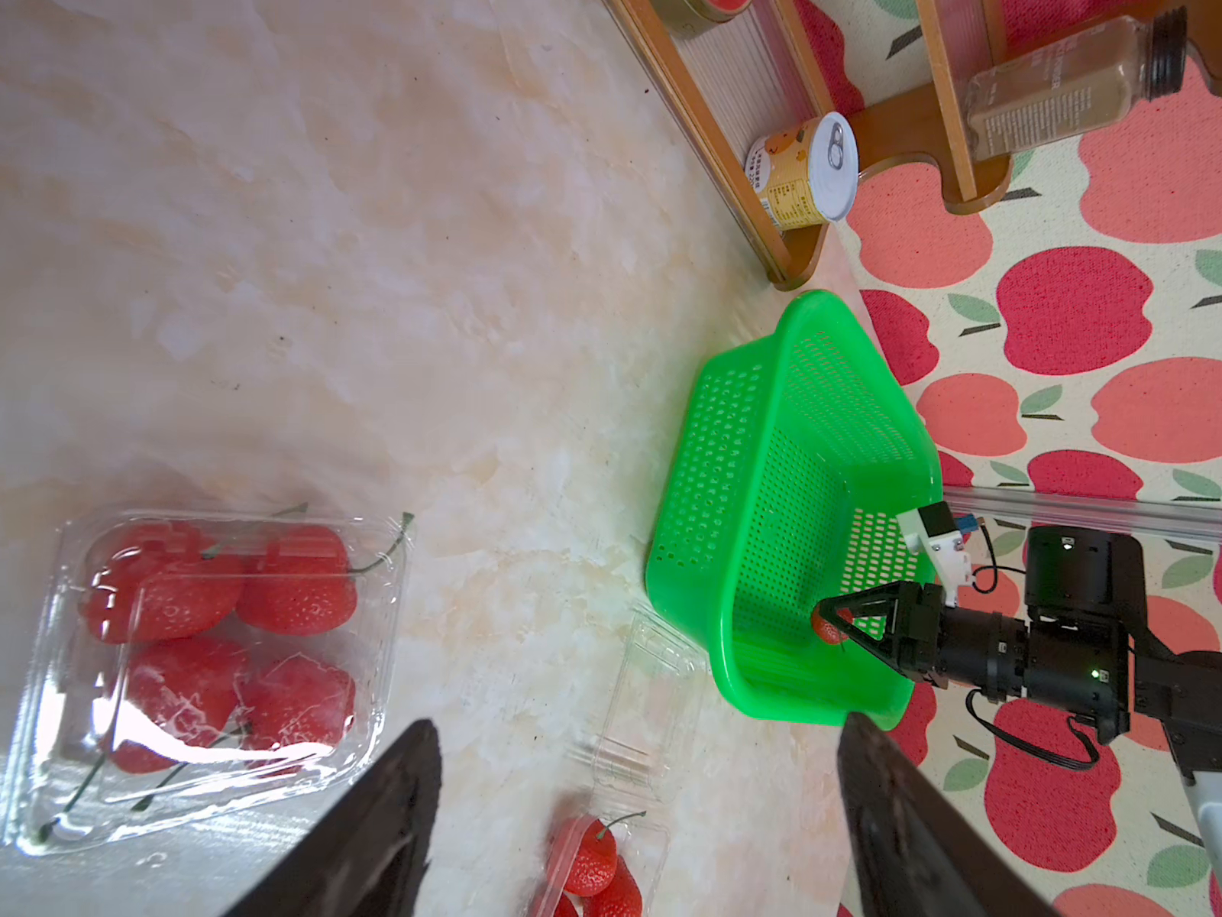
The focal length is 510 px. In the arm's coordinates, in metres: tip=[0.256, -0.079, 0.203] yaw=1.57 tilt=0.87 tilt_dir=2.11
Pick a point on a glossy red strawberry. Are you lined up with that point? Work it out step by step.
Glossy red strawberry: at (170, 587)
Where the gripper would land if lowered straight down: (348, 566)
Gap right in the image ≈ -0.054 m
Gap up in the image ≈ 0.006 m (as if seen from straight overhead; perspective puts the point's pixel below the landing spot)
Image right, in the arm's axes = (cos(yaw), sin(yaw)) = (cos(1.57), sin(1.57)) = (0.001, 1.000)
Image up, in the arm's axes = (-sin(yaw), cos(yaw)) = (-1.000, 0.001)
Move = gap right · image right + gap up · image up = -0.054 · (0.001, 1.000) + 0.006 · (-1.000, 0.001) = (-0.006, -0.054) m
Goal = tip + move = (0.256, -0.079) + (-0.006, -0.054) = (0.250, -0.133) m
Distance to move = √((-0.006)² + (-0.054)²) = 0.054 m
Lined up (within 0.02 m)? 0.054 ≥ 0.02, so no
